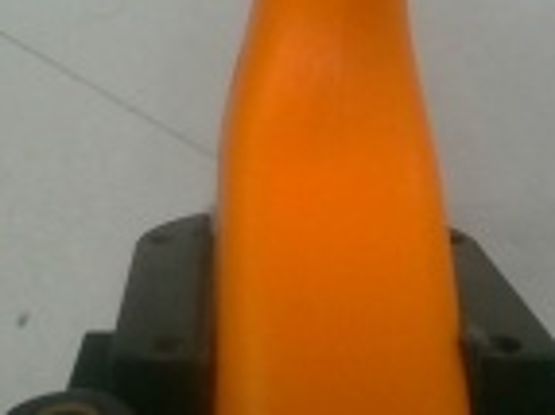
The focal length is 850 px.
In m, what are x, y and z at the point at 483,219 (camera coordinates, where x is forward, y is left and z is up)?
(0.144, -0.034, -0.002)

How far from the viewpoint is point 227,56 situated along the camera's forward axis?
17.5 cm

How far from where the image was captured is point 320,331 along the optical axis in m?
0.079

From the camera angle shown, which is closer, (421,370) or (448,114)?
(421,370)

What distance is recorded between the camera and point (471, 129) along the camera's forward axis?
0.497ft

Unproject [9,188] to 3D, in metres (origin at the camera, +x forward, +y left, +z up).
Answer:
(0.178, 0.058, 0.004)

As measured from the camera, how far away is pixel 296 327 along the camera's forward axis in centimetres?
7.9

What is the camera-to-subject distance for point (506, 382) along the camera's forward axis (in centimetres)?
7.8

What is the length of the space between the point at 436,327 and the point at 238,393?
20mm

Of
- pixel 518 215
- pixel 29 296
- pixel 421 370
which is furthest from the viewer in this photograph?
pixel 29 296

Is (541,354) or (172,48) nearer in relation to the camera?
(541,354)

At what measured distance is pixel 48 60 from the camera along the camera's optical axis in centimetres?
18.9

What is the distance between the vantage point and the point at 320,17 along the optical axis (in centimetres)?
9.5

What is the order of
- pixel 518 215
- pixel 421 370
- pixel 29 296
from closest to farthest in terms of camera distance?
pixel 421 370, pixel 518 215, pixel 29 296

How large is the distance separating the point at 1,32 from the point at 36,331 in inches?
3.06

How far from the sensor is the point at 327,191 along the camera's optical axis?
0.285 ft

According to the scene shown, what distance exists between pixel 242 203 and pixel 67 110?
4.16 inches

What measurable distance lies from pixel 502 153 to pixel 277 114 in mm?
68

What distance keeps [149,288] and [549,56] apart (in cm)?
9.5

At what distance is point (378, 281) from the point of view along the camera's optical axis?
82mm

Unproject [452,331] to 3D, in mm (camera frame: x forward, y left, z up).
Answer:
(81, -17, -12)

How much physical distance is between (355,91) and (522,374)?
0.034m
